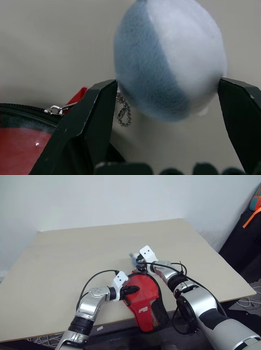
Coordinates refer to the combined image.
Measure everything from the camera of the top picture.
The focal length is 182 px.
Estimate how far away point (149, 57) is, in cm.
8.4
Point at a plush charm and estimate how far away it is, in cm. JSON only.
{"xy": [171, 56], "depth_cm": 8.2}
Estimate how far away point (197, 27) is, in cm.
9.0
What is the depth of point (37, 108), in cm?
12.2
